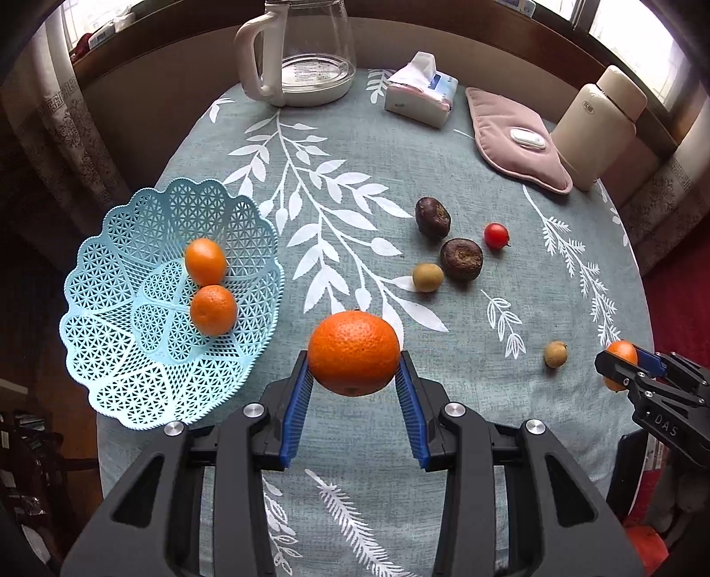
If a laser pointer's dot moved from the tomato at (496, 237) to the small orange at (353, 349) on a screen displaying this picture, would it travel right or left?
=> left
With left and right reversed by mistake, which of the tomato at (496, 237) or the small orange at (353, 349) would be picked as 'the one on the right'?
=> the small orange
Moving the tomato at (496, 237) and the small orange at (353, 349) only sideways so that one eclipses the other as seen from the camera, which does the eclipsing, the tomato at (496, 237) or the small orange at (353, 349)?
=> the small orange
